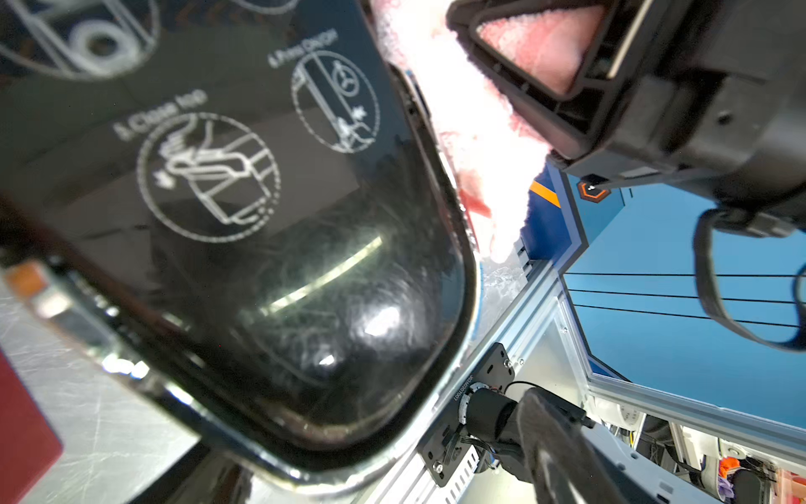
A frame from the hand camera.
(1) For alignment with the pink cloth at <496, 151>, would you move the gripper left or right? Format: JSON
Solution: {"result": "right"}
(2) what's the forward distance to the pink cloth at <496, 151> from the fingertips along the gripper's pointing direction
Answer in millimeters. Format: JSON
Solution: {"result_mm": 64}
